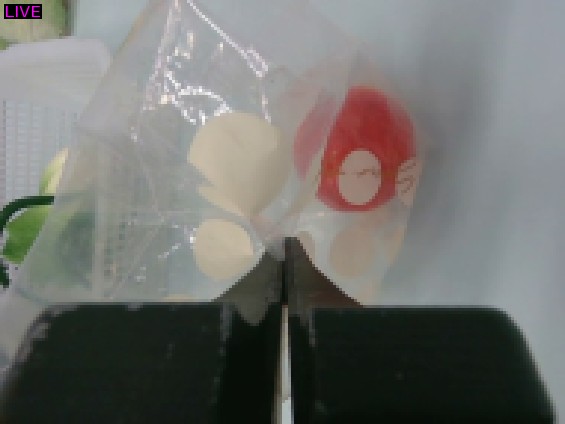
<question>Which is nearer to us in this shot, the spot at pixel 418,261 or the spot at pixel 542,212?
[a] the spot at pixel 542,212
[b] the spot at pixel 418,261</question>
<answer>a</answer>
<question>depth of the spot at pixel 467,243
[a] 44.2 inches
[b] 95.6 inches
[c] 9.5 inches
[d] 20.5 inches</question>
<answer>c</answer>
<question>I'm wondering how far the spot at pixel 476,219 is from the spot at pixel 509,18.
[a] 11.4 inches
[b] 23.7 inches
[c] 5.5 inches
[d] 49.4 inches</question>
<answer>c</answer>
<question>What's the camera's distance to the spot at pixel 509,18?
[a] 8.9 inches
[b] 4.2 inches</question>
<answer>a</answer>
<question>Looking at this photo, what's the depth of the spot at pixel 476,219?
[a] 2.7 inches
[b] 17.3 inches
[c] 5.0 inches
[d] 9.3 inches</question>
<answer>d</answer>
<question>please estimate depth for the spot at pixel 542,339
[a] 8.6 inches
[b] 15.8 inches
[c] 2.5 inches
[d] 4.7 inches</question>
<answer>a</answer>
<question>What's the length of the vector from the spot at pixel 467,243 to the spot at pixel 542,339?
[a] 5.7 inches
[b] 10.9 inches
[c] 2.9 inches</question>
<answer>c</answer>
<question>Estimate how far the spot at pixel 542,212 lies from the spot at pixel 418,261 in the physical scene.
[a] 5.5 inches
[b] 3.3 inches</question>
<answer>b</answer>
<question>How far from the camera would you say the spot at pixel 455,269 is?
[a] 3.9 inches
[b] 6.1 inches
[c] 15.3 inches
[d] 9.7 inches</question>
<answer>d</answer>
